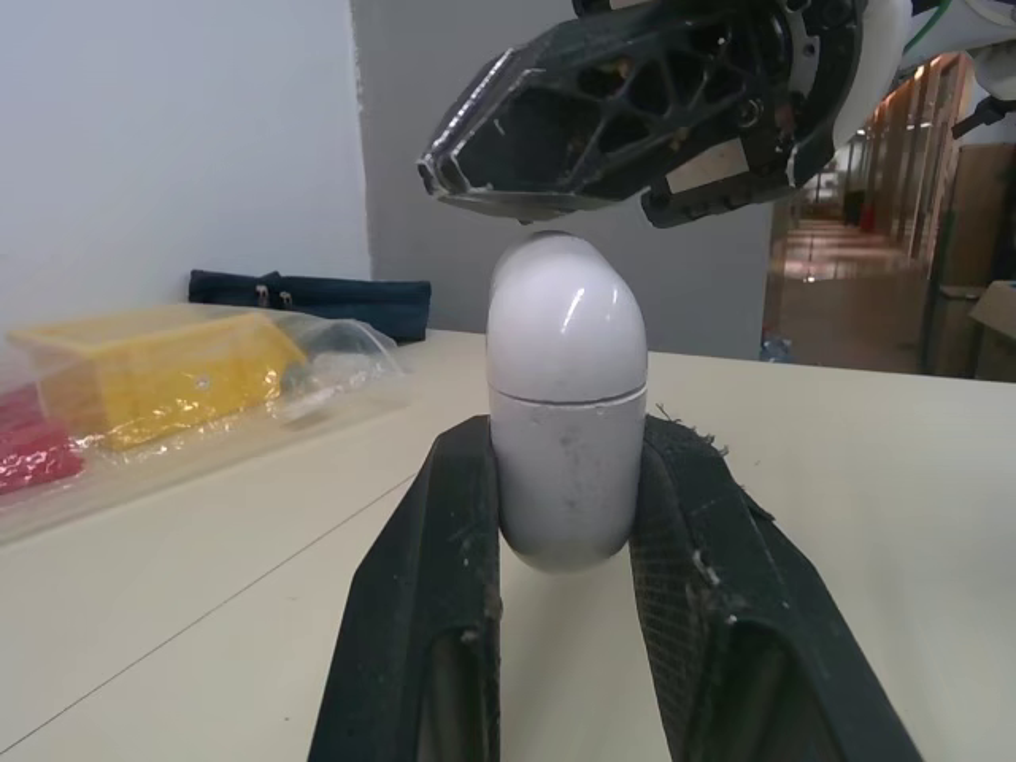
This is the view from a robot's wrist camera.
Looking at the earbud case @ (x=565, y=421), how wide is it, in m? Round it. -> Around 0.02 m across.
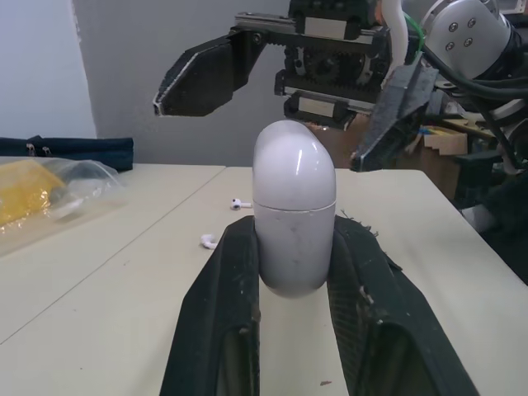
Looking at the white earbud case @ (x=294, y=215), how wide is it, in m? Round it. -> Around 0.02 m across.
